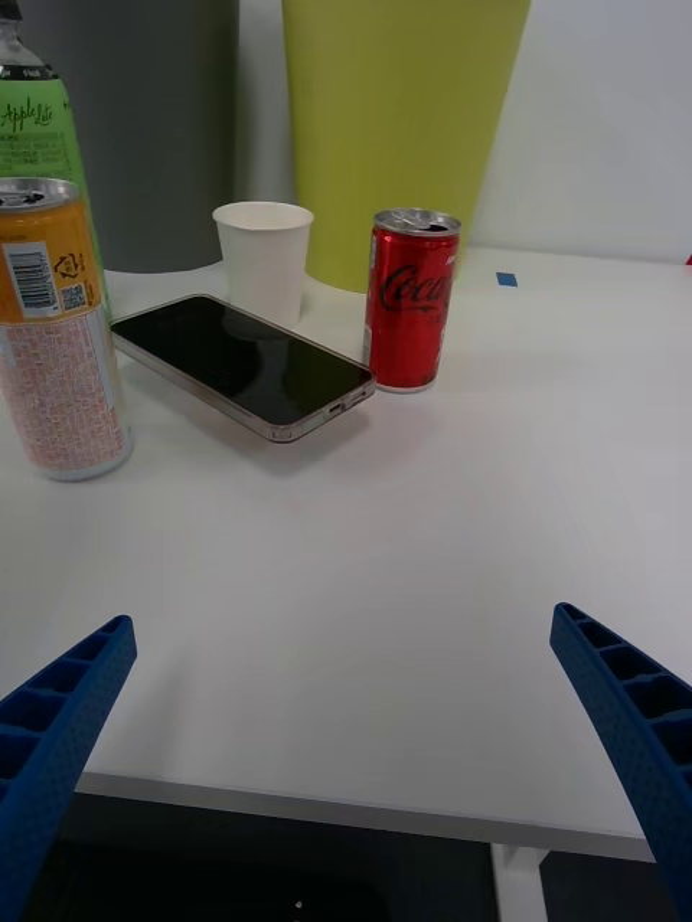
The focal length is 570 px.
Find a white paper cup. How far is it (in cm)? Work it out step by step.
Position in the image: (263, 254)
Edge pixels: (222, 256), (304, 267)
Apparent span = √((304 − 222)² + (267 − 256)²) = 83 px
True span ≈ 5.9 cm
Distance from the camera = focal length × true span / apparent span = 570 × 5.9 / 83 = 40.5 cm
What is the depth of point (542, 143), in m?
0.584
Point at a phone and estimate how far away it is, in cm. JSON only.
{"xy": [273, 382], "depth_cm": 30.3}
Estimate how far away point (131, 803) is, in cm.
18.6
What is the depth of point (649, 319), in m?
0.509
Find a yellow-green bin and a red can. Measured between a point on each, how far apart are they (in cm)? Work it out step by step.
Yellow-green bin: pixel (371, 107), depth ≈ 41.6 cm
Red can: pixel (411, 264), depth ≈ 32.0 cm
Difference in the image plane ≈ 15.3 cm
Depth difference = 41.6 − 32.0 = 9.6 cm
Distance = √(difference in the image plane² + depth difference²) = √(15.3² + 9.6²) = 18.1 cm
